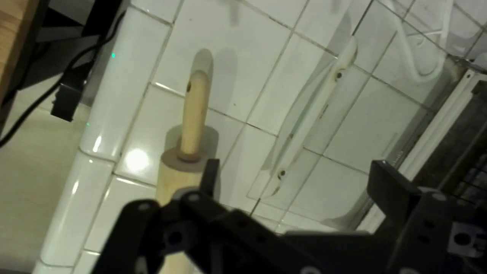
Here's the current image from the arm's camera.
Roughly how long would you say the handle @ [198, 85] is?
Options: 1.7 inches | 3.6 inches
3.6 inches
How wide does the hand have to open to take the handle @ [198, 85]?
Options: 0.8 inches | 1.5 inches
0.8 inches
